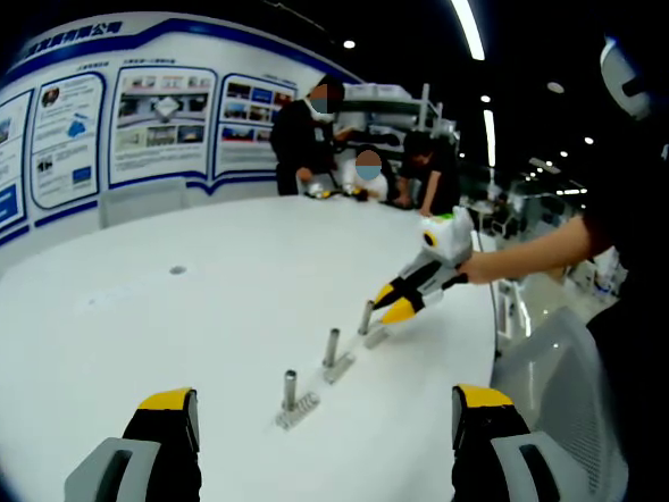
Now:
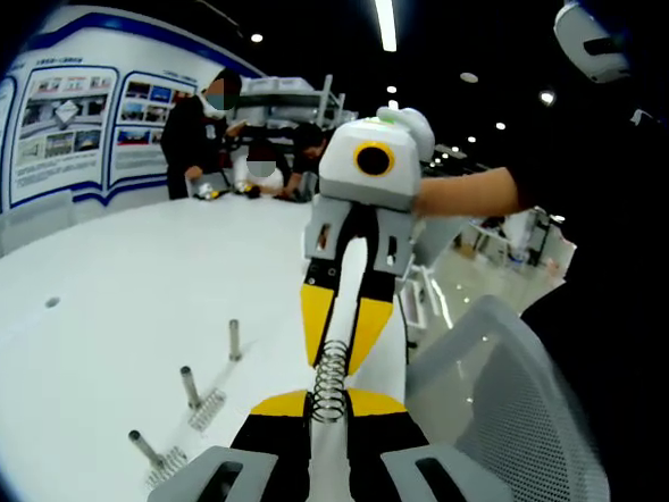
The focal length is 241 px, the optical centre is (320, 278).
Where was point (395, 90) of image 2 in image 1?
[489, 99]
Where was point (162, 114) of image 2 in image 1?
[265, 114]
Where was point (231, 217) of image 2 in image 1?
[344, 217]
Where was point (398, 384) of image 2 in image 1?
[485, 374]
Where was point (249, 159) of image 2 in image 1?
[357, 164]
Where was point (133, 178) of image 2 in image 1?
[239, 172]
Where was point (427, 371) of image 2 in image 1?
[509, 368]
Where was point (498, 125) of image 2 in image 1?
[586, 140]
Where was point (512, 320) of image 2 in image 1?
[579, 328]
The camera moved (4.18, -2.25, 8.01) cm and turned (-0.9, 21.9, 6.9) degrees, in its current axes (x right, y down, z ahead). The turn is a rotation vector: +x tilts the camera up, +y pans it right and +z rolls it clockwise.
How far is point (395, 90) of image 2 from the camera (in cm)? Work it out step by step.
Match in image 1: (489, 99)
Lens distortion: too large to triangulate
Depth by eye ≈ 301.5 cm
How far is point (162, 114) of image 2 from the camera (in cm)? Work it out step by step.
Match in image 1: (265, 114)
Lens distortion: too large to triangulate
Depth by eye ≈ 156.3 cm
